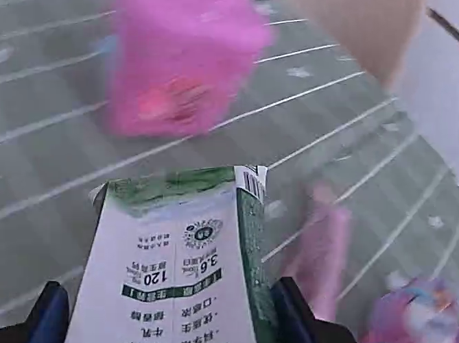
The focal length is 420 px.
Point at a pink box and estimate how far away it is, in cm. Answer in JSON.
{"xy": [191, 33], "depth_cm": 19.7}
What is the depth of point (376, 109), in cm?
38.3
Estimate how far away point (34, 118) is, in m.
0.249
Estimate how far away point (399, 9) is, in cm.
73.4
